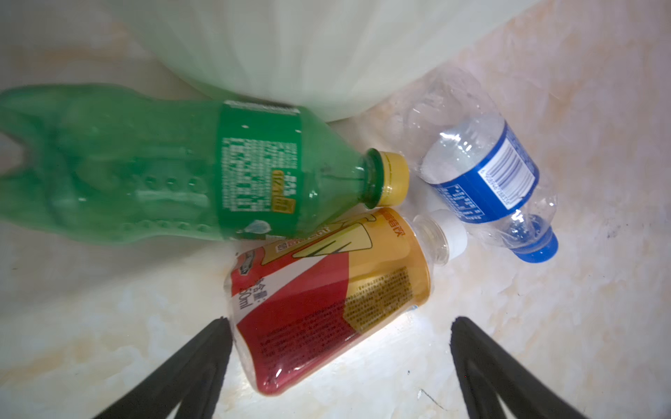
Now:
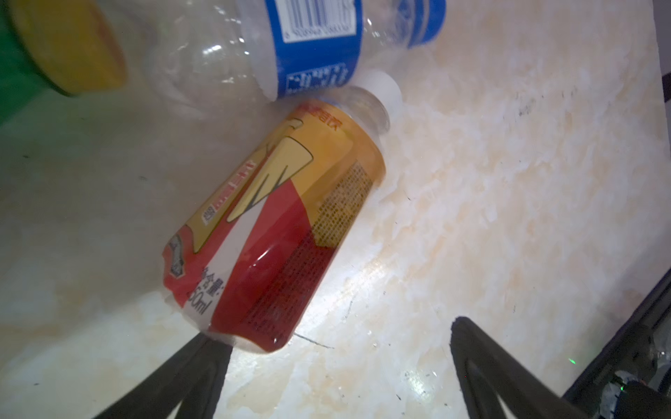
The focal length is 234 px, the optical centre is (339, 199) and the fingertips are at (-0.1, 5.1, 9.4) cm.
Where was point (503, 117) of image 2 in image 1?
[595, 238]
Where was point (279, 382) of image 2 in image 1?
out of view
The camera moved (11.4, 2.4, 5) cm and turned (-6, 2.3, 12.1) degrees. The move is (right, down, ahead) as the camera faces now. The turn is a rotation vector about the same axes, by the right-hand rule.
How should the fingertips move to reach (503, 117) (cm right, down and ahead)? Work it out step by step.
Match in image 1: (595, 238)
Lens distortion: small
Corrected for the turn = (595, 238) rotated by (6, -2.3, -12.1) degrees = (575, 161)
Parallax in x = 575 − 503 = 72 px
Pixels from centre = 575 − 339 = 236 px
Depth = (focal length × move right − pixels from centre × move ahead) / parallax = (234 × 11.4 − 236 × 5) / 72 = (2667.6 − 1180) / 72 = 1487.6 / 72 = 20.7 cm
Right of the camera ≈ 14.5 cm
Down from the camera ≈ -6.8 cm
From the fingertips = (right, down, depth) − fingertips = (14.5, -6.8, 20.7) − (-0.1, 5.1, 9.4) = (14.6, -11.9, 11.3) cm
Between the fingers? no
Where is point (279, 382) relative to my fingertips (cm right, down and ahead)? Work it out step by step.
Match in image 1: out of view, so can't triangulate
Estimated depth ≈ 15.0 cm
Right of the camera ≈ -3.9 cm
Down from the camera ≈ 11.0 cm
From the fingertips = (right, down, depth) − fingertips = (-3.9, 11.0, 15.0) − (-0.1, 5.1, 9.4) = (-3.8, 5.9, 5.6) cm
Between the fingers? no
